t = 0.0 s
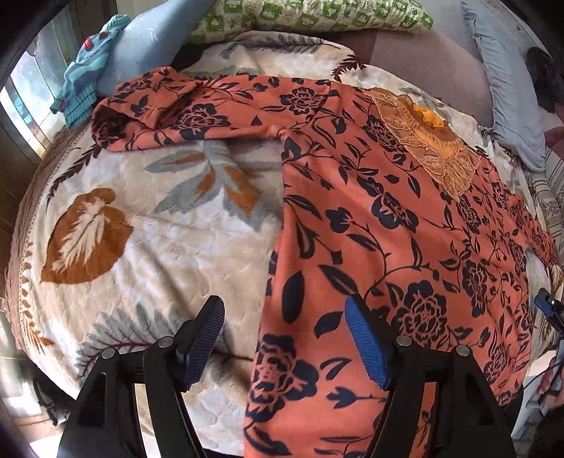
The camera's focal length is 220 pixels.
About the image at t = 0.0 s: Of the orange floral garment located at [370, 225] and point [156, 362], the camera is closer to point [156, 362].
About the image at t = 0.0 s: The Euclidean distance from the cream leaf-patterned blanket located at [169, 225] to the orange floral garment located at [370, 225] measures 21.7 cm.
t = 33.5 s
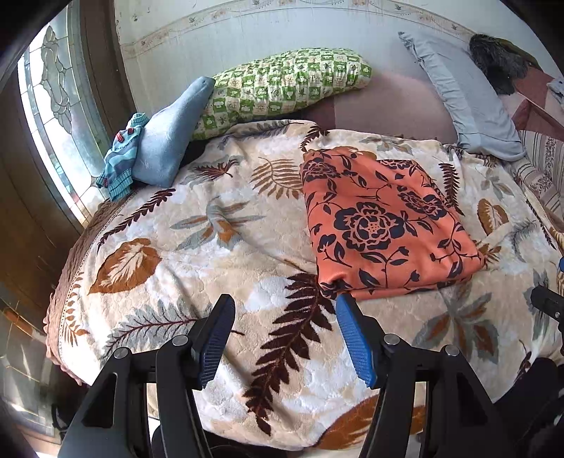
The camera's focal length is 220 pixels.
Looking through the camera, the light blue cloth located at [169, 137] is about 47.1 cm away.
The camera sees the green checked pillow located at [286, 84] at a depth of 52.5 cm.
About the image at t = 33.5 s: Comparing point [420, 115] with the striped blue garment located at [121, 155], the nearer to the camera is the striped blue garment located at [121, 155].
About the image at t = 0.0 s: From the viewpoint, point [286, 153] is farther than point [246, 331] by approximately 5.7 cm.
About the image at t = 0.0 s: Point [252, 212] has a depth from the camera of 23.3 cm.
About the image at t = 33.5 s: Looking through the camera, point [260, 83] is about 52.7 cm away.
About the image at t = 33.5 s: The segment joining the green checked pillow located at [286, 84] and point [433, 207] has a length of 51.3 cm.
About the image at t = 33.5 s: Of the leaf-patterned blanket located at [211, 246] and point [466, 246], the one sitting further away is the leaf-patterned blanket located at [211, 246].
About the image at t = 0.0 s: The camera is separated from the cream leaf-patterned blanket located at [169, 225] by 21.9 cm.
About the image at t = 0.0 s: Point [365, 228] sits 21.8 cm from the camera.
